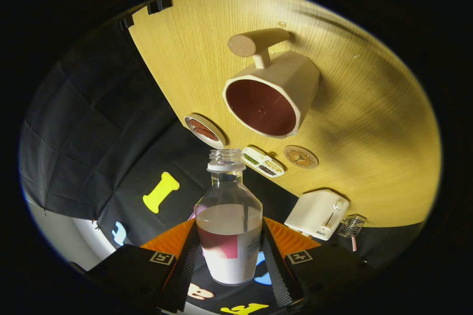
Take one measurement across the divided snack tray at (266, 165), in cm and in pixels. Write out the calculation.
Real size ≈ 16.4 cm
Edges: (242, 149), (281, 175)
Apparent size = √((281 − 242)² + (175 − 149)²) = 47 px
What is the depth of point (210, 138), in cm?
62.7
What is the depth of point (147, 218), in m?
0.77
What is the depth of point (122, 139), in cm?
78.0
